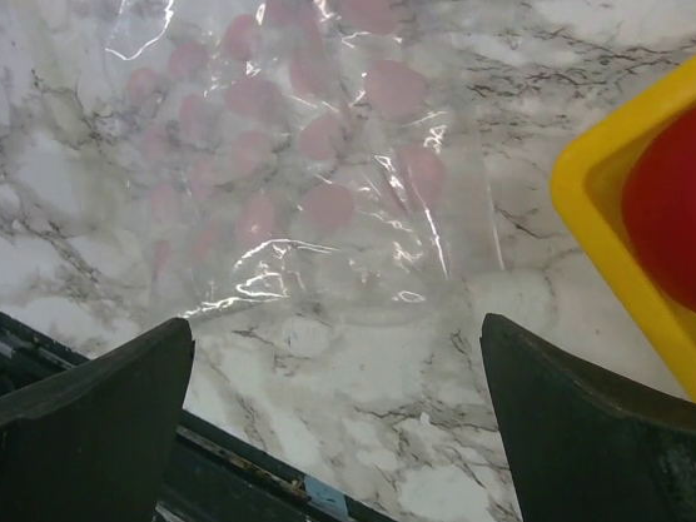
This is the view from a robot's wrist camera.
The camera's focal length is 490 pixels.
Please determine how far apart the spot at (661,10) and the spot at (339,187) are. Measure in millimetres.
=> 169
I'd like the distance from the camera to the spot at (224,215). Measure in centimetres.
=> 32.2
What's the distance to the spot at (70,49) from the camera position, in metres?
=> 0.367
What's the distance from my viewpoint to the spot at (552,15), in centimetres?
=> 22.0
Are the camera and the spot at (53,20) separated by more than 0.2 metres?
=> Yes.
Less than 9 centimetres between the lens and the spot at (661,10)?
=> No.
